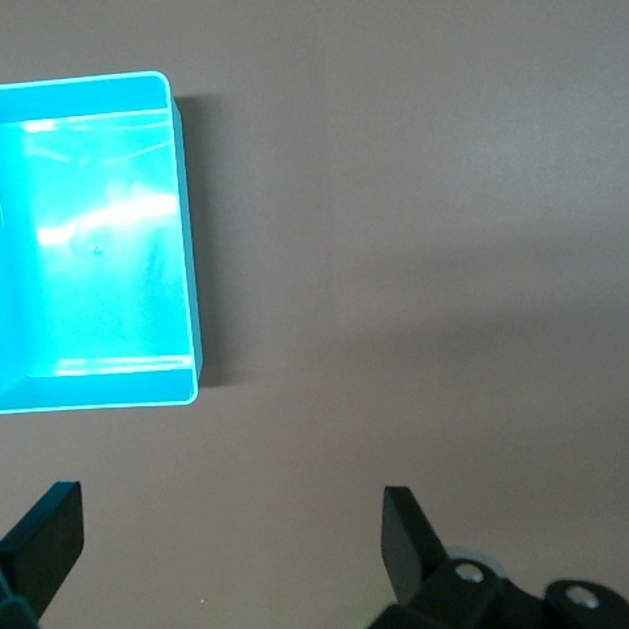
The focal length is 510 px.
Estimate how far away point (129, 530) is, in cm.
65.7
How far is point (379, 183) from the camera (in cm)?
57.3
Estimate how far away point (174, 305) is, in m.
0.603
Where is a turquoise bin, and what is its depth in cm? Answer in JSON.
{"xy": [57, 177], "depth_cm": 58.1}
